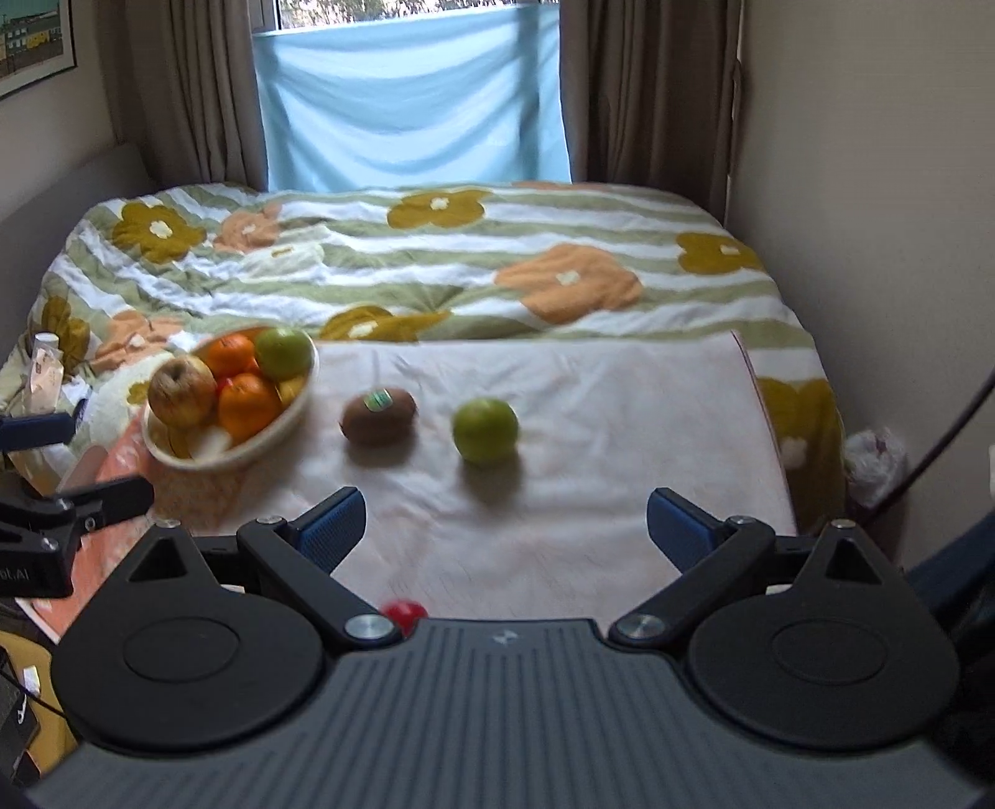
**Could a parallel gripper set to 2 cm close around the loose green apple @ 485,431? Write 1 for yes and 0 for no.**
0

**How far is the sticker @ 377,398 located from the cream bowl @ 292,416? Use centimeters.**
7.7 cm

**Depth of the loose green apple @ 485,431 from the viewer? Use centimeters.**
34.2 cm

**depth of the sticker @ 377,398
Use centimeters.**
36.9 cm

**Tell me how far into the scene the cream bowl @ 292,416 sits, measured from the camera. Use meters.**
0.362 m

